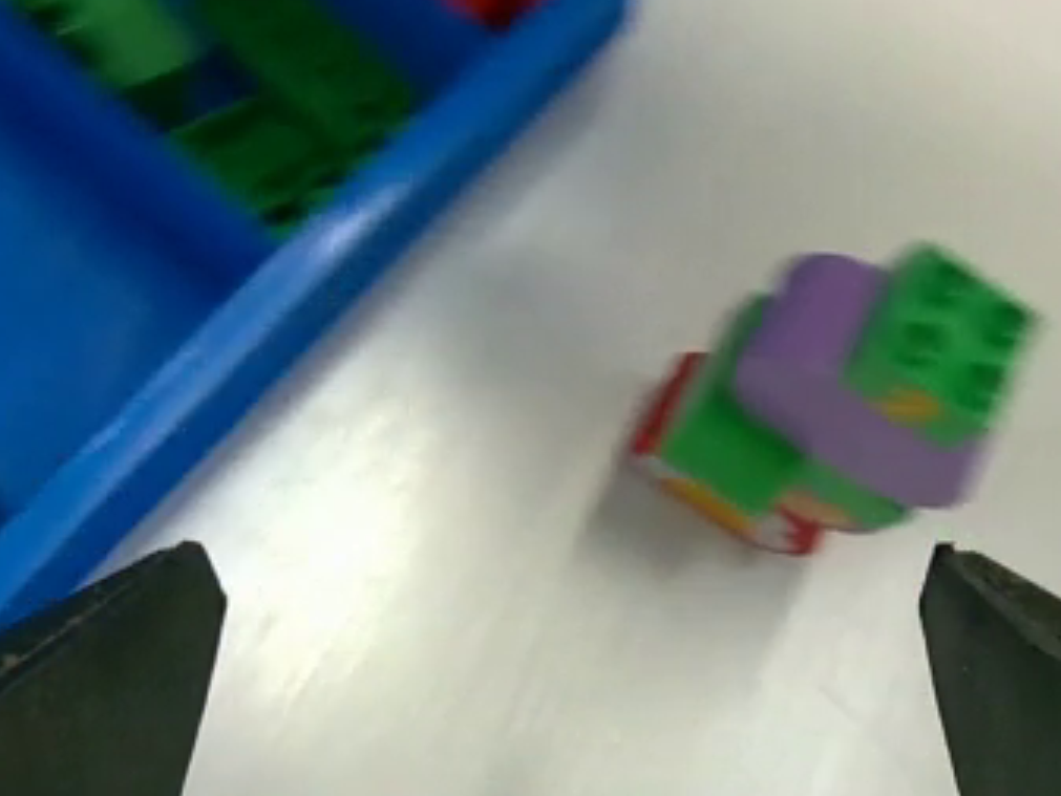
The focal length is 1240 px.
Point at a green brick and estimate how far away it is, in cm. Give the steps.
Position in the image: (942, 341)
Opposite edges: (877, 315), (1010, 381)
Span in the image = sqrt((1010 - 877)^2 + (381 - 315)^2) = 148 px
Physical span: about 3.1 cm
Distance = focal length * physical span / span in the image = 1240 * 3.1 / 148 = 26.0 cm
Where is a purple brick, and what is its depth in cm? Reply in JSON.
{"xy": [788, 382], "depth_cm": 27.8}
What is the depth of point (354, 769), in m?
0.327
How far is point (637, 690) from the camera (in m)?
0.355
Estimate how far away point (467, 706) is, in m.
0.340
